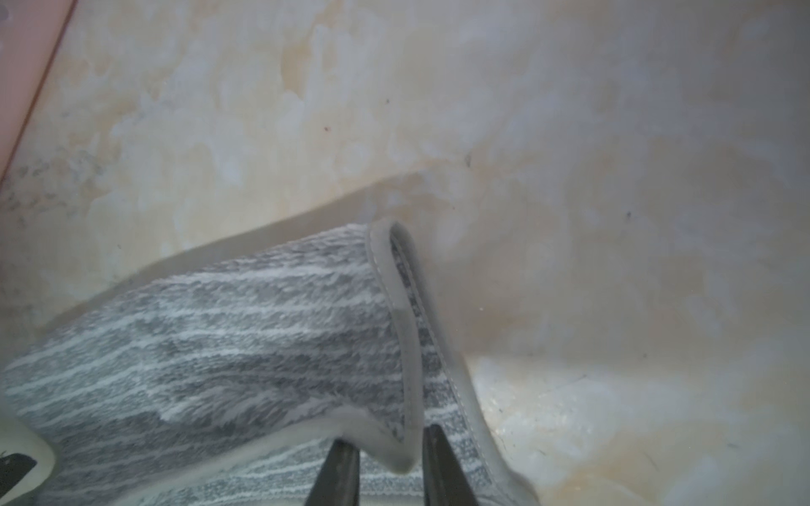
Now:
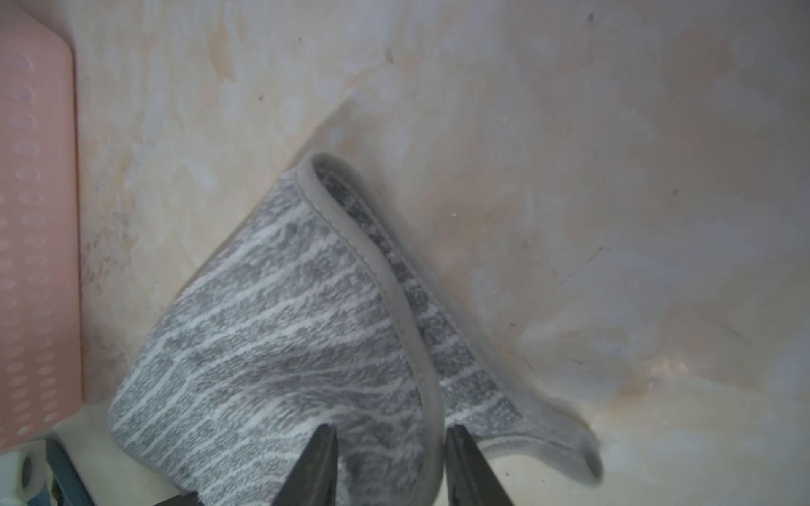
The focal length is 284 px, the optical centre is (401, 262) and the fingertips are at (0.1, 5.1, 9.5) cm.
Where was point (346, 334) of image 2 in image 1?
[352, 375]
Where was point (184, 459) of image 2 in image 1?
[90, 446]
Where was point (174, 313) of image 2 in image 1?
[155, 295]
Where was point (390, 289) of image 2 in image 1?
[411, 349]
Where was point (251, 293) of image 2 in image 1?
[267, 312]
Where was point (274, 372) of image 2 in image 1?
[265, 385]
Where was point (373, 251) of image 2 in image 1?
[408, 314]
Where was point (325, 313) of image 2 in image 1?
[337, 350]
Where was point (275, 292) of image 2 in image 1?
[293, 319]
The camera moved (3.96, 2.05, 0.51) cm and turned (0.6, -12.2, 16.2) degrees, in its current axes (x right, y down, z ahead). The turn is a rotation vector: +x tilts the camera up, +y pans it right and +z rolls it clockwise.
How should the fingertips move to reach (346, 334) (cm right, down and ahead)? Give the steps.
In image 1: (352, 375)
Lens distortion: small
Without the rotation = (352, 375) rotated by (-0.6, 12.2, -16.2) degrees = (446, 379)
Shift in x = 446 − 346 = 100 px
Pixels from centre = 446 − 401 = 45 px
Depth = (focal length × move right − pixels from centre × move ahead) ÷ shift = (284 × 3.96 − 45 × 0.51) ÷ 100 = (1124.64 − 22.95) ÷ 100 = 1101.69 ÷ 100 = 11.0 cm
Right of the camera ≈ -2.1 cm
Down from the camera ≈ 2.6 cm
Offset = (right, down, depth) − fingertips = (-2.1, 2.6, 11.0) − (0.1, 5.1, 9.5) = (-2.2, -2.5, 1.5) cm
Between the fingers? no
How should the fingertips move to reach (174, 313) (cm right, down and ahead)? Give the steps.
In image 1: (155, 295)
Lens distortion: small
Without the rotation = (155, 295) rotated by (-0.6, 12.2, -16.2) degrees = (260, 344)
Shift in x = 260 − 174 = 86 px
Pixels from centre = 260 − 401 = -141 px
Depth = (focal length × move right − pixels from centre × move ahead) ÷ shift = (284 × 3.96 − (-141) × 0.51) ÷ 86 = (1124.64 − (-71.91)) ÷ 86 = 1196.55 ÷ 86 = 13.9 cm
Right of the camera ≈ -11.1 cm
Down from the camera ≈ 2.3 cm
Offset = (right, down, depth) − fingertips = (-11.1, 2.3, 13.9) − (0.1, 5.1, 9.5) = (-11.2, -2.8, 4.4) cm
Between the fingers? no
